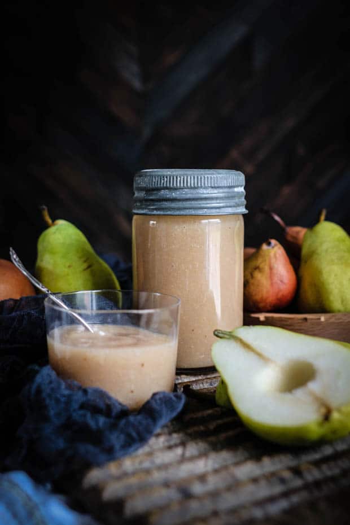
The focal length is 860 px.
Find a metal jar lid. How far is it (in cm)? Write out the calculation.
Location: (189, 192)
Edge pixels: (134, 192), (244, 192)
Apparent size = 244 - 134 = 110 px
Physical size ~ 7.3 cm
Depth = focal length * physical size / apparent size = 860 * 7.3 / 110 = 57.1 cm
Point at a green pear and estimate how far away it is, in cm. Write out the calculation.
Location: (70, 261)
Edge pixels: (42, 233), (118, 289)
Apparent size = sqrt((118 - 42)**2 + (289 - 233)**2) = 94 px
Physical size ~ 7.3 cm
Depth = focal length * physical size / apparent size = 860 * 7.3 / 94 = 66.8 cm
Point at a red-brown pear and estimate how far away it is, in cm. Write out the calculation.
Location: (268, 279)
Edge pixels: (264, 311), (274, 239)
Apparent size = sqrt((274 - 264)**2 + (311 - 239)**2) = 73 px
Physical size ~ 5.3 cm
Depth = focal length * physical size / apparent size = 860 * 5.3 / 73 = 62.4 cm
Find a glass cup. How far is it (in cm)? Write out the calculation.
Location: (116, 342)
Edge pixels: (47, 326), (175, 355)
Apparent size = sqrt((175 - 47)**2 + (355 - 326)**2) = 131 px
Physical size ~ 7.8 cm
Depth = focal length * physical size / apparent size = 860 * 7.8 / 131 = 51.2 cm
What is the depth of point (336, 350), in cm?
49.6
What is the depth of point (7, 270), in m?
0.646
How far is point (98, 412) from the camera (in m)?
0.487
